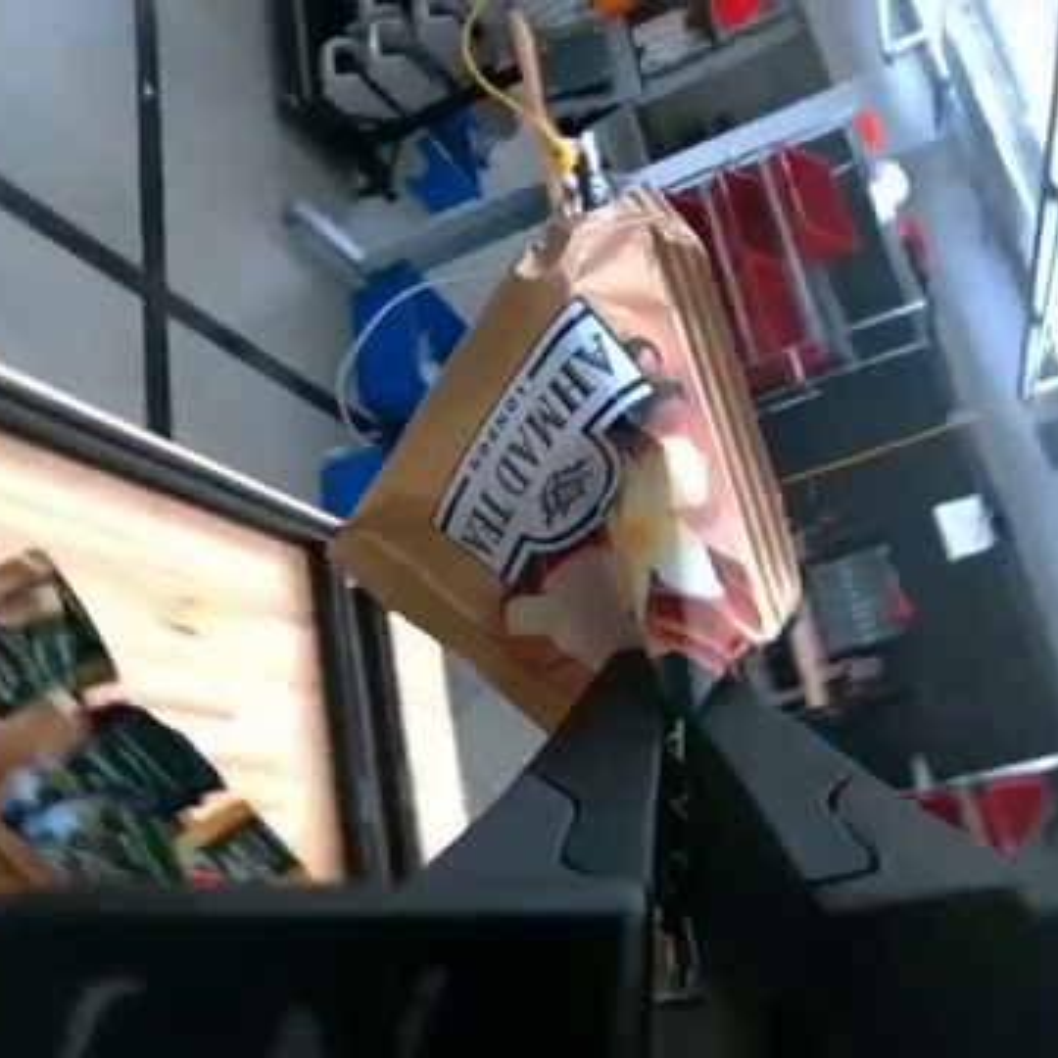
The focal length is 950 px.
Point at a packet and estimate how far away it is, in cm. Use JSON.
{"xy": [565, 527], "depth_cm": 10.7}
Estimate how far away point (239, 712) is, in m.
0.59
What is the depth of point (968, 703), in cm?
434.5
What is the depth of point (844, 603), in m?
4.56
